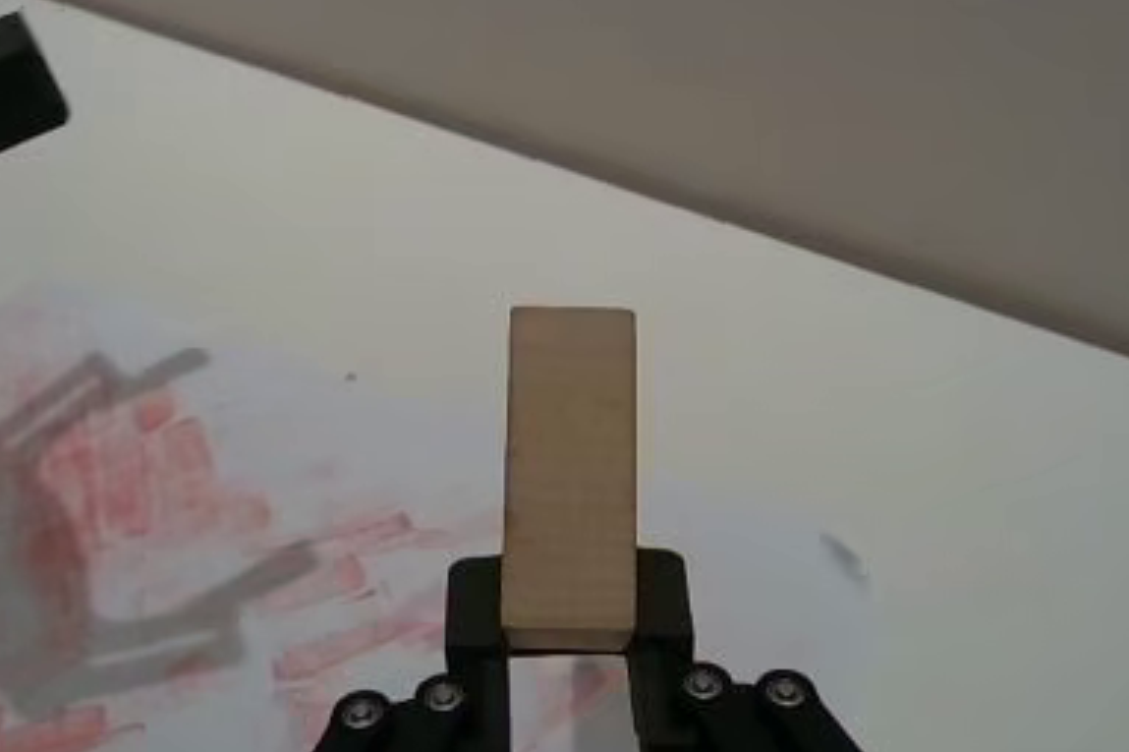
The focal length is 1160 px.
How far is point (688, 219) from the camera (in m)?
0.395
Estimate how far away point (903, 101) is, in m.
0.353
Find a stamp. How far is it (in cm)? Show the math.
Pixel: (573, 467)
Edges: (570, 308), (570, 650)
Apparent size = 650 - 308 = 342 px
Real size: about 4.8 cm
Distance = focal length * real size / apparent size = 1160 * 4.8 / 342 = 16.3 cm
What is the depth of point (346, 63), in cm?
45.5
